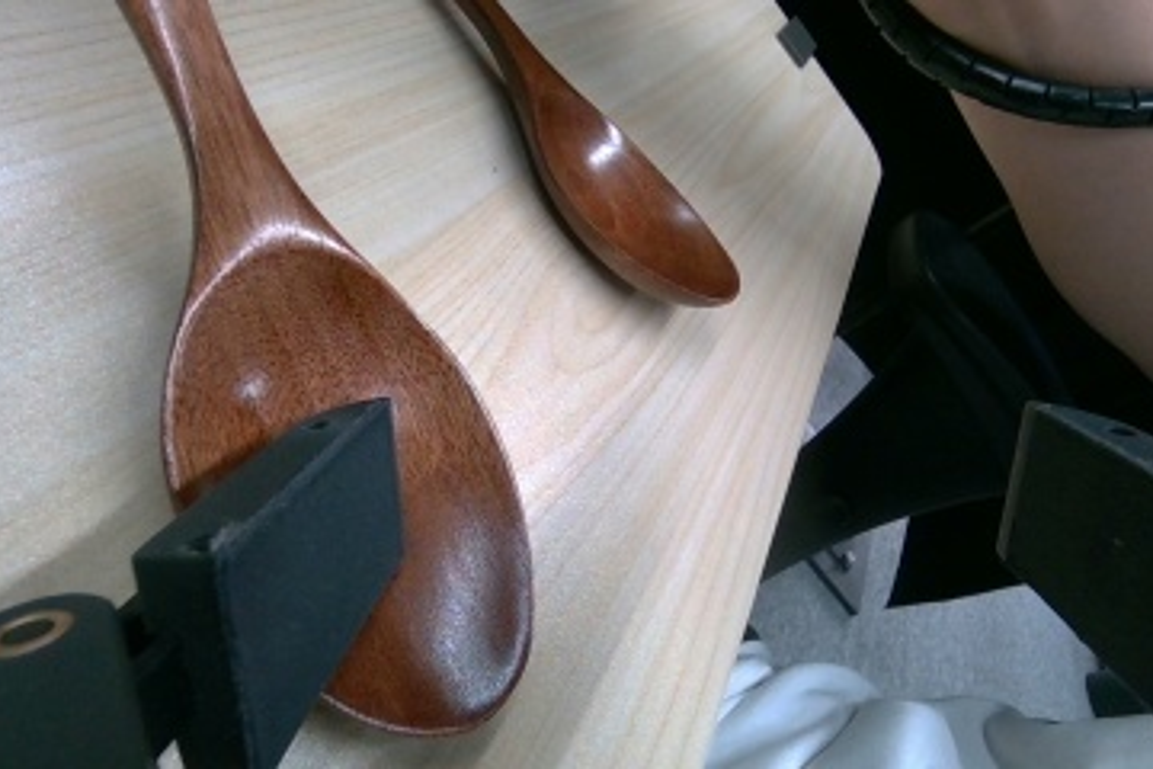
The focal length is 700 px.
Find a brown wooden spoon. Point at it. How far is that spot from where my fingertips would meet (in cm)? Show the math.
Where the fingertips would meet: at (700, 431), depth ≈ 11.4 cm
Brown wooden spoon: at (302, 341), depth ≈ 8.5 cm
Forward = object depth - fingertip depth = 8.5 - 11.4 = -2.9 cm
Right of the fingertips ≈ -5.1 cm
Down from the fingertips ≈ -1.3 cm
Straight-line distance = √(forward² + right² + down²) = √((-2.9)² + (-5.1)² + (-1.3)²) = 6.0 cm
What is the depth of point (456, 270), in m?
0.14
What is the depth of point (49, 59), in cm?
9.7
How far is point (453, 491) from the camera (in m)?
0.09
